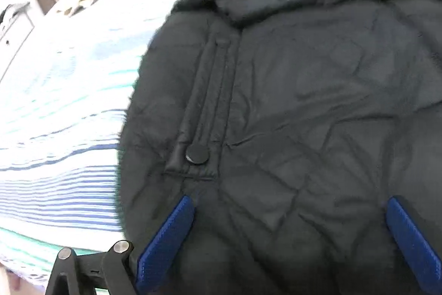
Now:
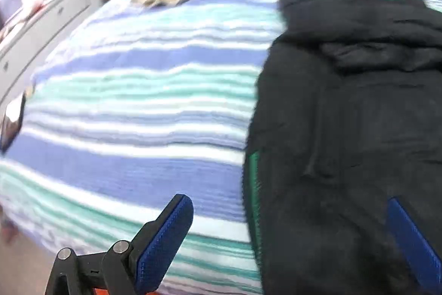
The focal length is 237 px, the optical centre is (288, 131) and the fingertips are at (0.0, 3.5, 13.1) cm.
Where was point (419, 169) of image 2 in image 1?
[330, 135]
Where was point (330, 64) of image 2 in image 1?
[226, 20]
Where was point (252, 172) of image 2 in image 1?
[119, 173]
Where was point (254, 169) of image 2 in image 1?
[119, 170]
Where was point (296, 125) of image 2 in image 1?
[160, 105]
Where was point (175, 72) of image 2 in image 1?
[78, 77]
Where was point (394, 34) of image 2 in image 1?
out of view
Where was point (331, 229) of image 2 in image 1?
[196, 239]
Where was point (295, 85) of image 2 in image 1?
[173, 55]
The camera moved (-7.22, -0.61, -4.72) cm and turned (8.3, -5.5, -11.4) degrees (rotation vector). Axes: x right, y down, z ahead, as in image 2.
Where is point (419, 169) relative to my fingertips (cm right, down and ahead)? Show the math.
In image 1: (330, 135)
Lens distortion: too large to triangulate
Estimated depth ≈ 16.9 cm
Right of the camera ≈ 10.6 cm
Down from the camera ≈ 3.1 cm
From the fingertips = (right, down, depth) − fingertips = (10.6, 3.1, 16.9) − (0.0, 3.5, 13.1) = (10.6, -0.4, 3.8) cm
If I closed now, would that point be between the fingertips? no
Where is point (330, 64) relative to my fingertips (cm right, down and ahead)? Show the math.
In image 1: (226, 20)
Lens distortion: too large to triangulate
Estimated depth ≈ 26.7 cm
Right of the camera ≈ 4.9 cm
Down from the camera ≈ -7.9 cm
From the fingertips = (right, down, depth) − fingertips = (4.9, -7.9, 26.7) − (0.0, 3.5, 13.1) = (4.9, -11.4, 13.6) cm
If I closed now, would that point be between the fingertips? no
